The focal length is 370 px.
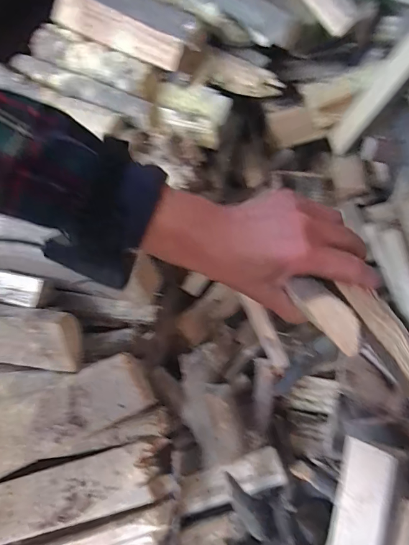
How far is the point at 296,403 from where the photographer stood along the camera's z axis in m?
0.51

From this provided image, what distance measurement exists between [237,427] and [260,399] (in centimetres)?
5.0

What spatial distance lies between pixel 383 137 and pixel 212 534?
0.54 meters

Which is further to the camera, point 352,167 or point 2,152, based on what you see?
point 352,167

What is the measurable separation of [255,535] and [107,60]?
2.062 feet

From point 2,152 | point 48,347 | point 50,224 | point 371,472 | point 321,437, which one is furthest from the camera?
point 321,437

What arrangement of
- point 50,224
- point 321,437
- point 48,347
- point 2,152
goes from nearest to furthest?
point 2,152
point 50,224
point 48,347
point 321,437

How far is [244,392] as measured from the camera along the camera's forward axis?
53.6cm

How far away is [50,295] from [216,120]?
313 millimetres

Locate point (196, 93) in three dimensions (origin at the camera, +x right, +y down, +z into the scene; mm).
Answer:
(-11, -250, 514)

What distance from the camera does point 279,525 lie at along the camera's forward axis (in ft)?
1.38

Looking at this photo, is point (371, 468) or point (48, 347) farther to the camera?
point (48, 347)

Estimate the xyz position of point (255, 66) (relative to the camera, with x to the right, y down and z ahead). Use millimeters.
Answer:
(71, -288, 511)

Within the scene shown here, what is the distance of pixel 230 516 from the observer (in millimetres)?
447

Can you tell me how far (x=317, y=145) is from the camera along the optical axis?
1.926 ft

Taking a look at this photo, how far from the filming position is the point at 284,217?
252 mm

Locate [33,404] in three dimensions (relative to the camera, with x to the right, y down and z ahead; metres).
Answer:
(-0.184, 0.143, 0.416)

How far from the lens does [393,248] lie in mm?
490

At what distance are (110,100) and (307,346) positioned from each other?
409mm

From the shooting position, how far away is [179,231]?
262mm

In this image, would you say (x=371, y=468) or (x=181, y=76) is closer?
(x=371, y=468)

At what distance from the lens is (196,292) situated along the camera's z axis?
0.53 metres

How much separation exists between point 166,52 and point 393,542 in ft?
1.92
